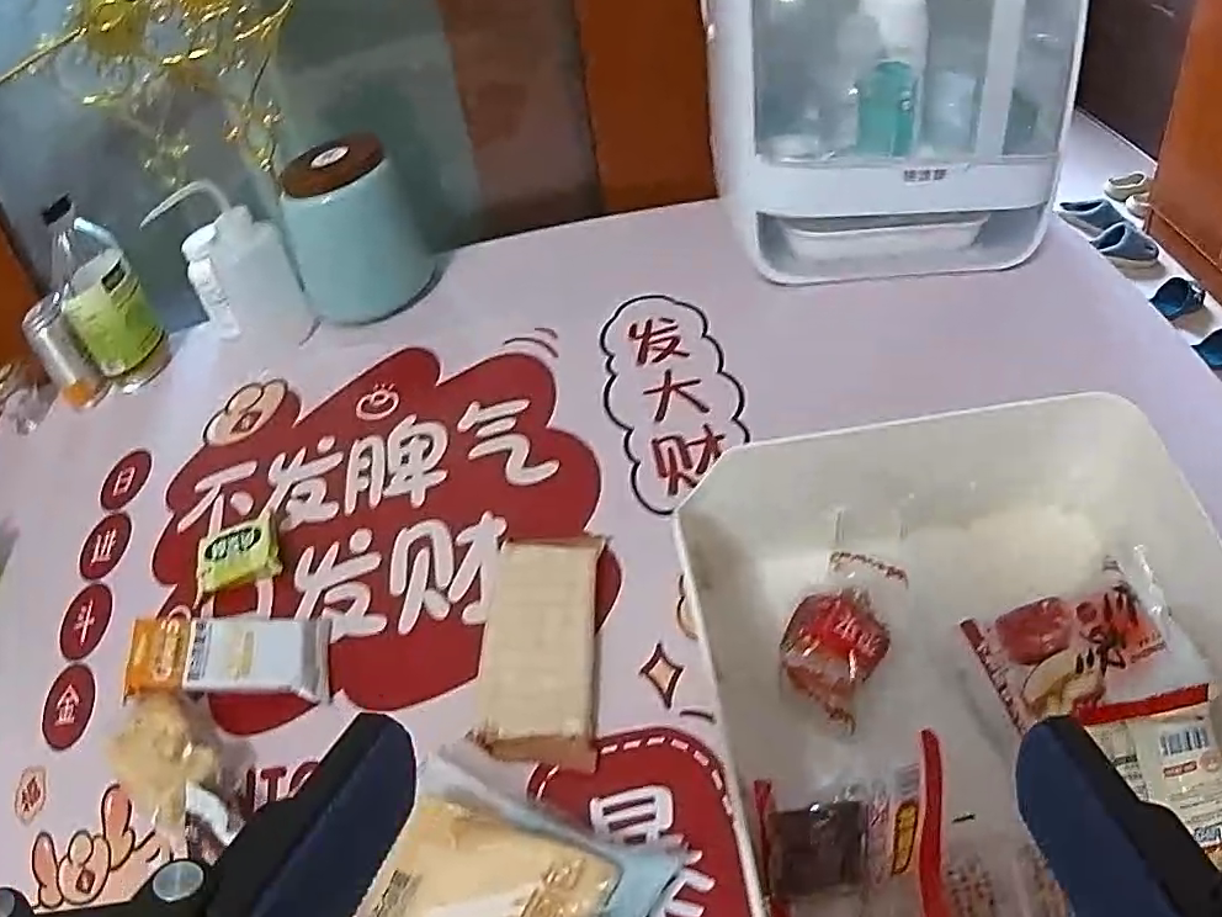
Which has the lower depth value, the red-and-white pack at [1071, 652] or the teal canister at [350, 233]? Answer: red-and-white pack
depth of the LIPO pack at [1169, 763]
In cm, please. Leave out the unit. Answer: 26
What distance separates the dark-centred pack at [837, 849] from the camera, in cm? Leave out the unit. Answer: 28
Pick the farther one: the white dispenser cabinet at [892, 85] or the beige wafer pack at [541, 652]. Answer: white dispenser cabinet
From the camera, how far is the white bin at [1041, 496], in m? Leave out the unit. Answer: 0.39
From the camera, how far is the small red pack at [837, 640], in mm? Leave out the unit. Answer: 327
